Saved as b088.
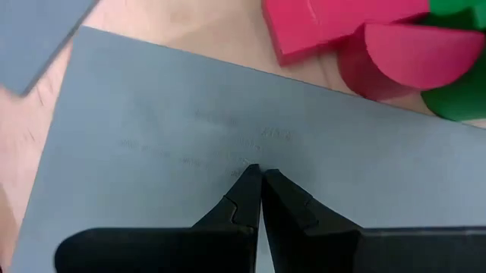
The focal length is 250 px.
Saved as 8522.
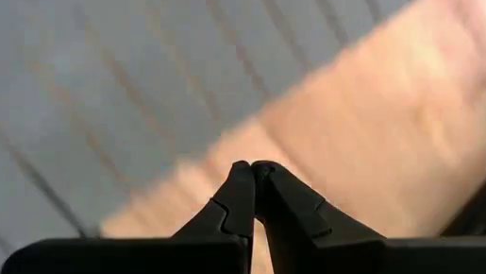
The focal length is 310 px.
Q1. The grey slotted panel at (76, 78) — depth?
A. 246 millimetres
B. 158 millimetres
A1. B

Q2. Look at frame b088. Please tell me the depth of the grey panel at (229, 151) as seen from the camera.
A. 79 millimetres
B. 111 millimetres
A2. B

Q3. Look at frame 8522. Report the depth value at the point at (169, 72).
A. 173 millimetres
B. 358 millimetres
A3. A

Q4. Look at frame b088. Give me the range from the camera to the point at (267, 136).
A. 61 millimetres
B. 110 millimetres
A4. B

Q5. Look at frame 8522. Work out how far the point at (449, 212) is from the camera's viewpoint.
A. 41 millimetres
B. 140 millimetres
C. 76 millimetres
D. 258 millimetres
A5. D

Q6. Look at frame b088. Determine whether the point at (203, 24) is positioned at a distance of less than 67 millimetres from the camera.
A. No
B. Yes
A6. A

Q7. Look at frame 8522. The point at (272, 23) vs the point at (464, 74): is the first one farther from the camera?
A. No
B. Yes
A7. A

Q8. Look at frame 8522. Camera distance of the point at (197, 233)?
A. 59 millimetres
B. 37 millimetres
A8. A

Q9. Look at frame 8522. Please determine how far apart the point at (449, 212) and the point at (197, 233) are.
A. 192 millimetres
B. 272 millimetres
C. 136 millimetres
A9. B

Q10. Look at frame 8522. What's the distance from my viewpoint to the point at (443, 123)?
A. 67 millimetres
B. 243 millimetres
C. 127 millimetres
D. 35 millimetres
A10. B

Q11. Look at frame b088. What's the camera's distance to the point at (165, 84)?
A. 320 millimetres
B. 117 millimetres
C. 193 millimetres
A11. B

